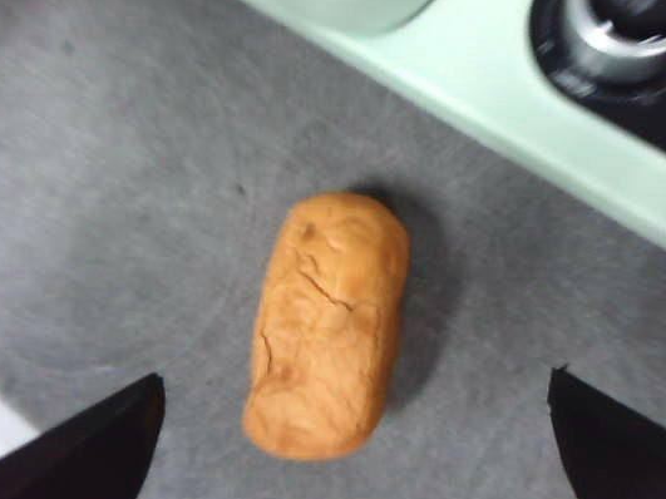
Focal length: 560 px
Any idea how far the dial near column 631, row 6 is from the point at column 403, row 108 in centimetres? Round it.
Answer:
10 centimeters
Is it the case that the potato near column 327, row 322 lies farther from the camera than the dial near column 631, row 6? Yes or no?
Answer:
Yes
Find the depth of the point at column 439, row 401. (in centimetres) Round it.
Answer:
21 centimeters
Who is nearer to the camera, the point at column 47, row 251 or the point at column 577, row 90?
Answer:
The point at column 577, row 90
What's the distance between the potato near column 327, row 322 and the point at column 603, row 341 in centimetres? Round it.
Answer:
10 centimeters
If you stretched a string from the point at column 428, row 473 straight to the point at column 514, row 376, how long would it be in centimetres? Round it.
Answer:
5 centimeters
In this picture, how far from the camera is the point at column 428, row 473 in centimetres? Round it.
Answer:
21 centimeters
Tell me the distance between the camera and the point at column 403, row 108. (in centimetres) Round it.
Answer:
22 centimeters
